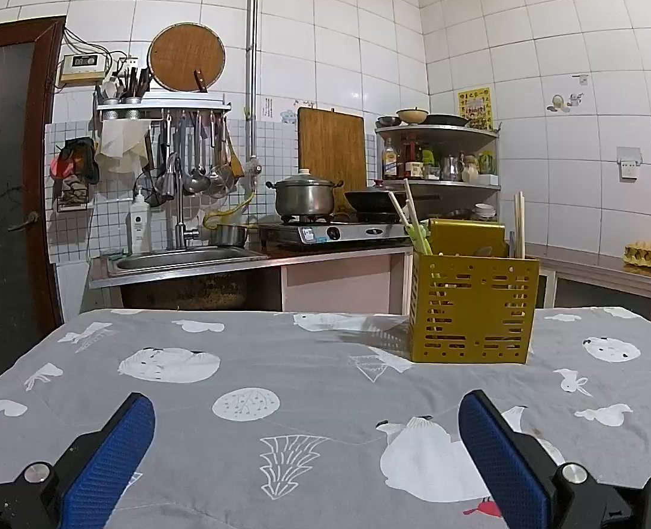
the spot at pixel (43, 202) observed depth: 118.8 cm
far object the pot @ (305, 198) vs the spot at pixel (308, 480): The pot @ (305, 198)
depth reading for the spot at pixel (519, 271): 39.0 cm
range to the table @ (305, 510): 19.3 cm
